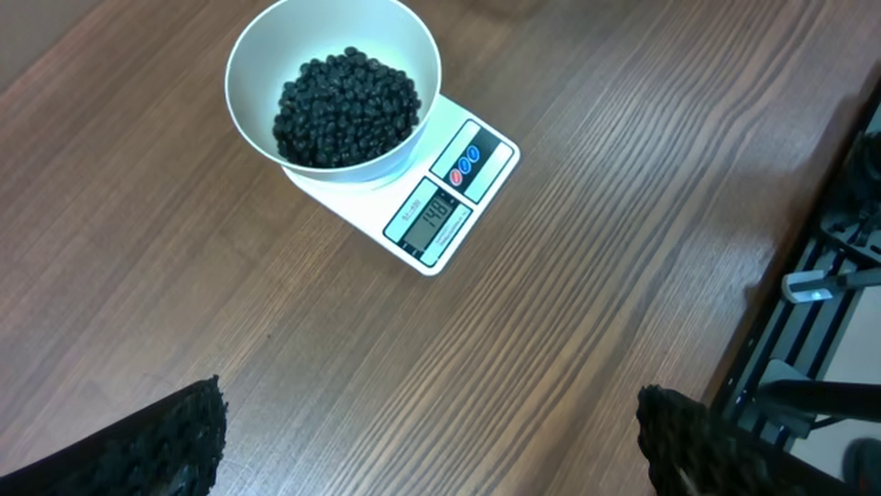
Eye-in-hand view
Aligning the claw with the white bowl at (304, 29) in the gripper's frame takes 4.8 inches left and 2.9 inches up.
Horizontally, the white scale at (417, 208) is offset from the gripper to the left.
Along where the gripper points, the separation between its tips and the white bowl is 14.2 inches.
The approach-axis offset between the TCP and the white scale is 12.1 inches.
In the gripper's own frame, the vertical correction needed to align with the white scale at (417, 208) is 2.9 inches down.
